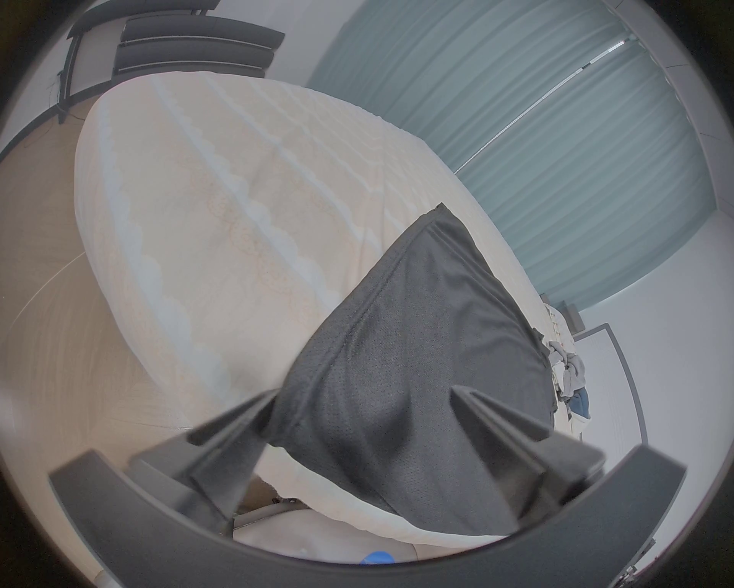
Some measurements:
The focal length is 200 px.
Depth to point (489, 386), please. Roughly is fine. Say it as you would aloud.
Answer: eight inches
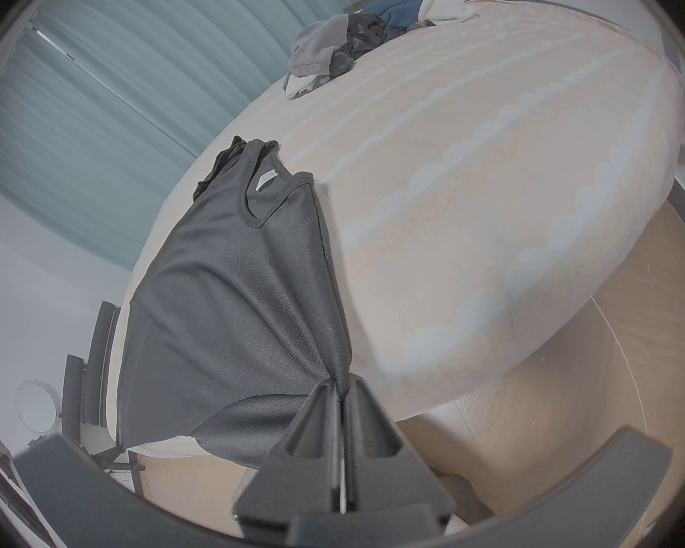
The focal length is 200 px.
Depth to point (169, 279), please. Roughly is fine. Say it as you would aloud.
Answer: ten inches
